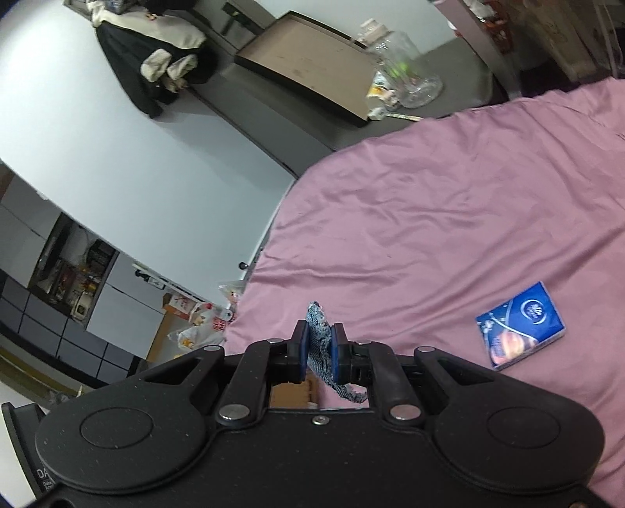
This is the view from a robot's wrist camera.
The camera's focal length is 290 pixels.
From the viewpoint of this shot, is the blue packet at pixel column 522, row 326 under 10 centimetres away?
Answer: no
Range to the surface at column 440, row 312? Use a full sentence.
Answer: The distance between the lens and the surface at column 440, row 312 is 27.8 centimetres.
Check which of the bedsheet at pixel column 449, row 218 and the surface at column 495, row 202 is farther from the camera. Use a full sentence.
Answer: Between the bedsheet at pixel column 449, row 218 and the surface at column 495, row 202, the one lying at greater depth is the bedsheet at pixel column 449, row 218.
The surface at column 258, row 195 vs the surface at column 384, row 297, which is nearer the lens? Use a full sentence.
Answer: Depth-wise, of the surface at column 258, row 195 and the surface at column 384, row 297, the nearer is the surface at column 384, row 297.
